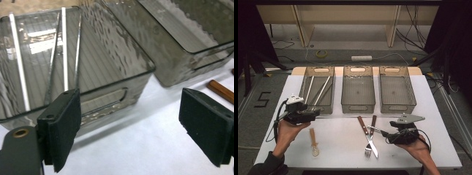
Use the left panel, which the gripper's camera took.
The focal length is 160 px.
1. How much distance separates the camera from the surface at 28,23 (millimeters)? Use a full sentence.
The surface at 28,23 appears at a camera distance of 290 millimeters.
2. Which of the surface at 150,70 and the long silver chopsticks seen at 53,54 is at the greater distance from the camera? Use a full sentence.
Out of the surface at 150,70 and the long silver chopsticks seen at 53,54, the one further from the camera is the long silver chopsticks seen at 53,54.
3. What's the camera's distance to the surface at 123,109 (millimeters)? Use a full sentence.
The surface at 123,109 sits 218 millimeters from the camera.
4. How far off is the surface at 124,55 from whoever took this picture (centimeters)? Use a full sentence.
The surface at 124,55 sits 22.2 centimeters from the camera.
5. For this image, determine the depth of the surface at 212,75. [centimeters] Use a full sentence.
The surface at 212,75 has a depth from the camera of 27.8 centimeters.
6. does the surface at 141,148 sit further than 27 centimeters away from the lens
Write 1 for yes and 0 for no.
0
